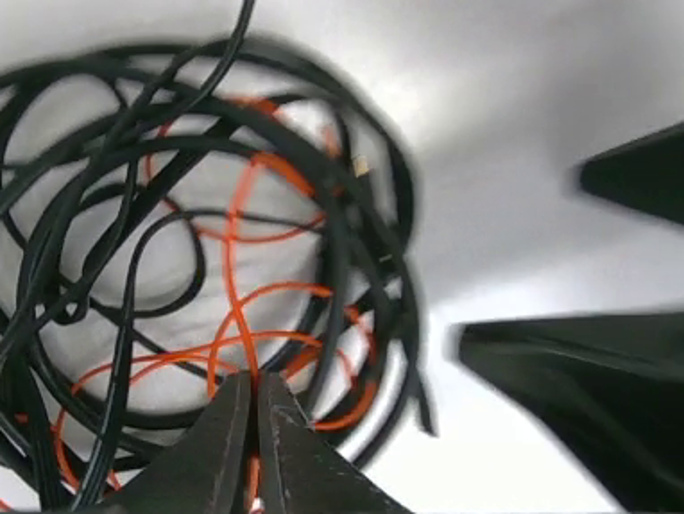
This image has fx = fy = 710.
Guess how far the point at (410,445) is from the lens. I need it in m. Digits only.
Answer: 0.266
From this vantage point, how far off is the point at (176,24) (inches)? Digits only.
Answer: 8.8
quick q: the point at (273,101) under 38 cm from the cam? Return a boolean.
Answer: true
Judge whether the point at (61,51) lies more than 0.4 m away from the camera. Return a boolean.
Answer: false
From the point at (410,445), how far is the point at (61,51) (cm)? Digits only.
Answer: 18.5
